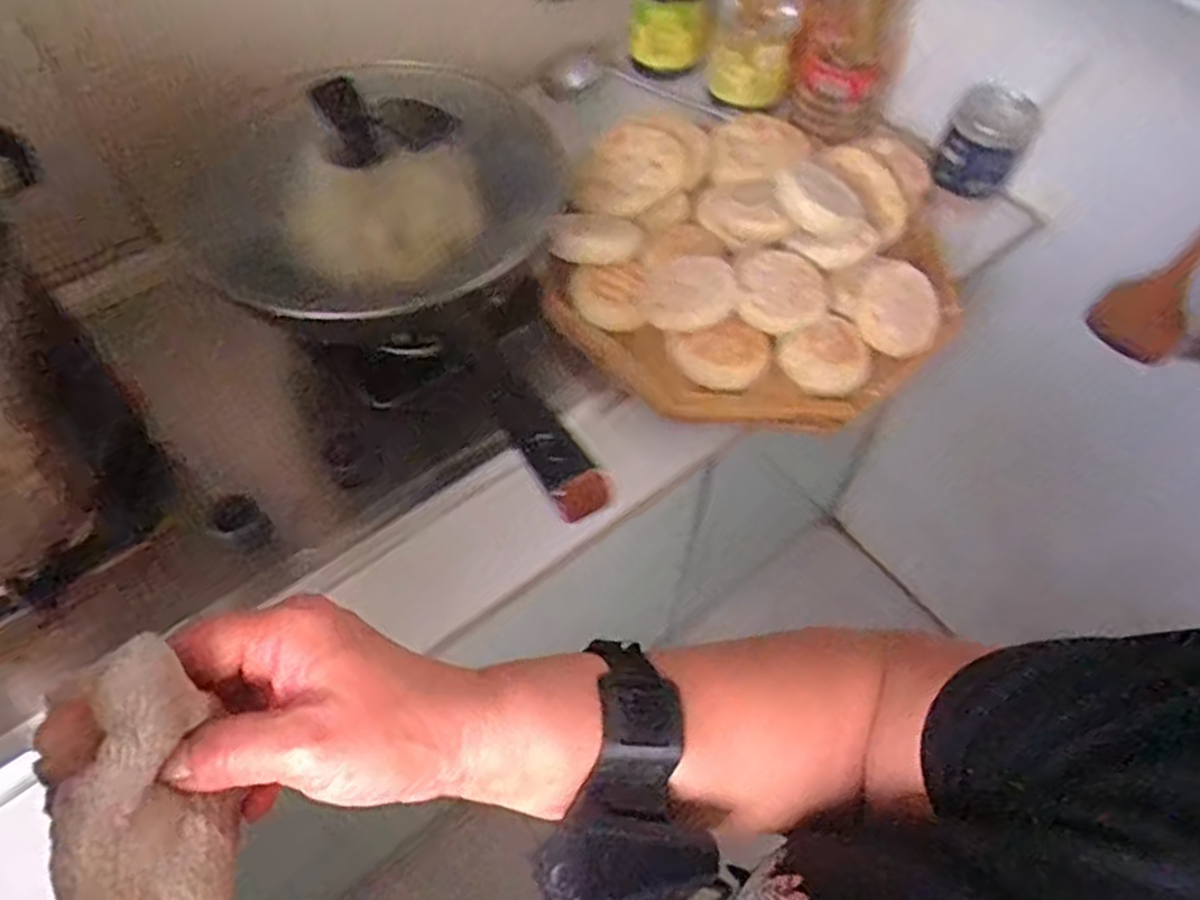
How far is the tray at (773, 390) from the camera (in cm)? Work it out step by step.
Endpoints: (548, 322), (954, 282)
Real size ~ 39.8 cm
Size in pixels = sqrt((954 - 548)**2 + (322 - 282)**2) = 408 px
Focal length ~ 780 px
Distance = focal length * real size / size in pixels = 780 * 39.8 / 408 = 76.1 cm
